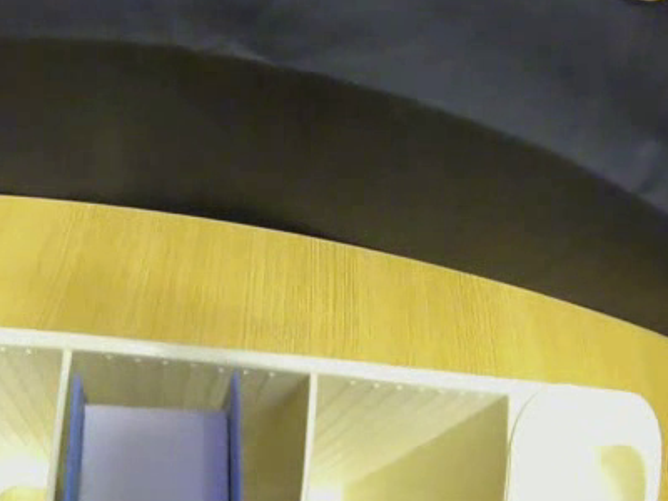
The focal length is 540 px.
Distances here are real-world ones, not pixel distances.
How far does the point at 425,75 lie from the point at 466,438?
0.799 feet

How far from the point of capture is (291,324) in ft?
1.308

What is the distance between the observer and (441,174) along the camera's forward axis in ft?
1.307

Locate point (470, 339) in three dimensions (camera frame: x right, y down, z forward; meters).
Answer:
(0.122, 0.080, 0.453)

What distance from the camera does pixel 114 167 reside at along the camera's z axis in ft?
1.262

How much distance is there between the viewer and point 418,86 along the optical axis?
333mm

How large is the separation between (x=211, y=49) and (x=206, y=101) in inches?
1.79

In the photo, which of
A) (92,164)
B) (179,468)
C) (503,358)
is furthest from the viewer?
(503,358)

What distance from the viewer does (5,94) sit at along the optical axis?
0.311 meters

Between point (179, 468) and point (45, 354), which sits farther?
point (45, 354)

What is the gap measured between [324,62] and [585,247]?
11.12 inches

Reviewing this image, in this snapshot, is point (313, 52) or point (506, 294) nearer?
point (313, 52)

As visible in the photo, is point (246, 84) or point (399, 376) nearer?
point (399, 376)

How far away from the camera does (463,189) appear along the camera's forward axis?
409 mm

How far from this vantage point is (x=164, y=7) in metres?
0.281

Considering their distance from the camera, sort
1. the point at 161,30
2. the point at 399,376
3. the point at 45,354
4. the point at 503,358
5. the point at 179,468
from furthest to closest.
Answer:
the point at 503,358 → the point at 161,30 → the point at 399,376 → the point at 45,354 → the point at 179,468

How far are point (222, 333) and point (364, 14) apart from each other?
0.270 meters

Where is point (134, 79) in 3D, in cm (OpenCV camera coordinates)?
(-11.7, -13.5, 31.9)

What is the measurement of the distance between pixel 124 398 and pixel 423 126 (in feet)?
0.932

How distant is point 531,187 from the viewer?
39.7 cm

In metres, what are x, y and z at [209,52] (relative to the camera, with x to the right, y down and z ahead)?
(-0.064, -0.144, 0.309)

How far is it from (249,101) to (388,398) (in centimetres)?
24.0

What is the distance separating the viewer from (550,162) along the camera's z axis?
14.74 inches
